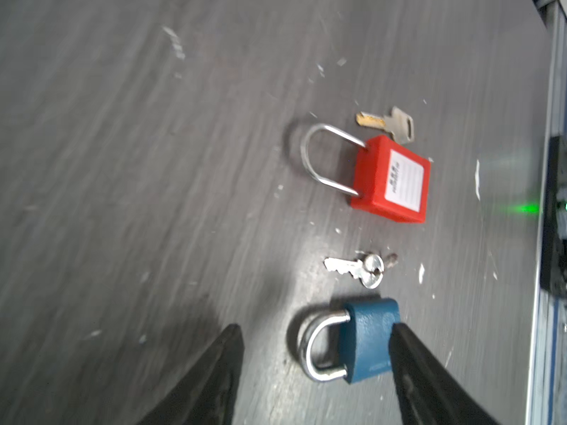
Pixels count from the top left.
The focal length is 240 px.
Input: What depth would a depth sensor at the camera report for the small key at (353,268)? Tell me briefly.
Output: The depth of the small key at (353,268) is 0.137 metres.
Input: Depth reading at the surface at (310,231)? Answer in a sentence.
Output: Measured from the camera, the surface at (310,231) is 0.127 metres away.
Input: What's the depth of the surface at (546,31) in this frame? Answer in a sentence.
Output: The image puts the surface at (546,31) at a depth of 0.305 metres.
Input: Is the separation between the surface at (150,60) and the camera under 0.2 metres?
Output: Yes.
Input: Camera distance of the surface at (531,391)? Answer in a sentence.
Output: The range from the camera to the surface at (531,391) is 0.232 metres.
